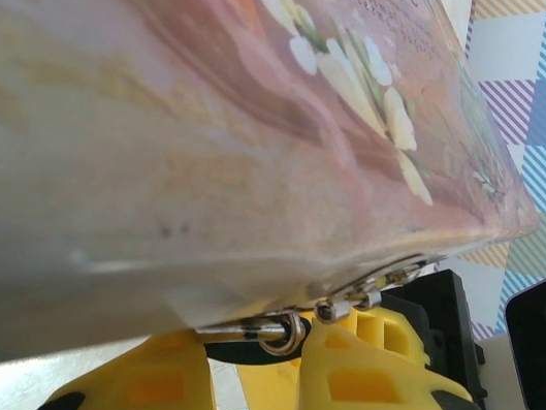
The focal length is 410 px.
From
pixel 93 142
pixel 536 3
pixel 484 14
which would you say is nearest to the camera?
pixel 93 142

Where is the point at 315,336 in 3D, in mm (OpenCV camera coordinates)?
(8, 26, 81)

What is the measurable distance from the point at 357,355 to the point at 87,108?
0.201ft

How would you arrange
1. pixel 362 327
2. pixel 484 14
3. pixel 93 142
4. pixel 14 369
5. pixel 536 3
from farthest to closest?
pixel 484 14, pixel 536 3, pixel 14 369, pixel 362 327, pixel 93 142

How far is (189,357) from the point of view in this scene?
0.073m

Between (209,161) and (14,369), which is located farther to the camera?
(14,369)

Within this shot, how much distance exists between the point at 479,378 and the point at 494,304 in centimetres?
49.7

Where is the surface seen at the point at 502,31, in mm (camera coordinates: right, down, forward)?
(322, -244, 574)

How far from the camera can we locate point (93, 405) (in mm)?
58

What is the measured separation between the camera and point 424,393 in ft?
0.208

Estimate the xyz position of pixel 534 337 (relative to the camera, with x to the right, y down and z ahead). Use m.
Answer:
(0.086, 0.044, 0.138)

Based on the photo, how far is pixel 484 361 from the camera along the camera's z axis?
16.9cm

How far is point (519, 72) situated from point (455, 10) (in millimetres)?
147

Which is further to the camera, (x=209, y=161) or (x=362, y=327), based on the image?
(x=362, y=327)

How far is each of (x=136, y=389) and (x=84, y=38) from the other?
51 mm

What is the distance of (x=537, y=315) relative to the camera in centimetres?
13.9

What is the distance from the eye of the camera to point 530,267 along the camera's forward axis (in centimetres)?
57.1

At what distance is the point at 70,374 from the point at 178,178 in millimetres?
186

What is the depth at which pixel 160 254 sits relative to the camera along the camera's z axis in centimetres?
4.3

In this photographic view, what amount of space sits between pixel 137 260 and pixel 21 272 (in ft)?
0.035

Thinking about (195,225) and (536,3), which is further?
(536,3)

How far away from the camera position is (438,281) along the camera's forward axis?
7.15 inches

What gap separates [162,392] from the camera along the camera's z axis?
0.064 metres
